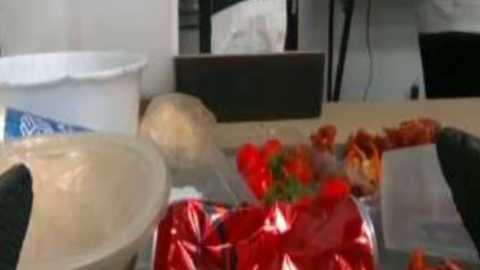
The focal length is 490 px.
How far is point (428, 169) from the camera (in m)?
0.348
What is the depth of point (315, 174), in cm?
44.7
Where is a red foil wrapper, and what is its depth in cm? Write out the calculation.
Position in the image: (261, 261)
Edges: (153, 269), (375, 259)
Span in pixels = sqrt((375 - 153)^2 + (269 - 259)^2) = 222 px
Physical span ≈ 12.8 cm
Depth = focal length * physical span / span in pixels = 490 * 12.8 / 222 = 28.3 cm
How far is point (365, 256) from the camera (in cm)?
28.3
